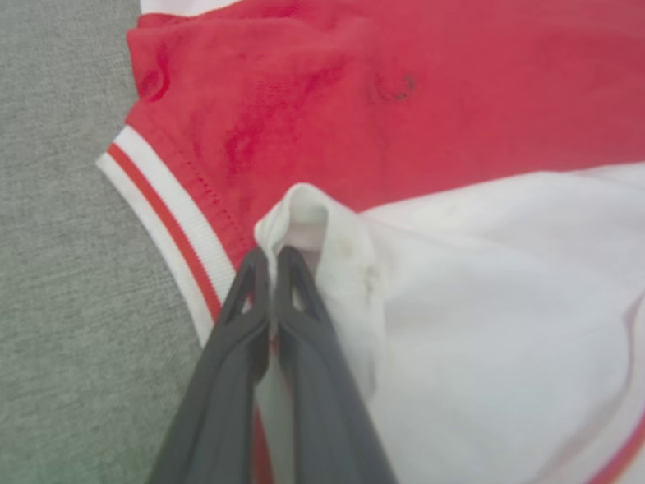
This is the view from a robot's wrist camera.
Work out how far the point at (x=573, y=43) is from the camera's viewpoint. Reply in plain English.

In camera coordinates, the point at (x=573, y=43) has a depth of 178 mm.

Work out how far the point at (x=80, y=110) is from the camera's viewpoint. Reply in plain English.

In camera coordinates, the point at (x=80, y=110) has a depth of 125 mm.

Work out how far the point at (x=40, y=315) is from the camera's viewpoint. Reply in plain English.

In camera coordinates, the point at (x=40, y=315) has a depth of 92 mm.

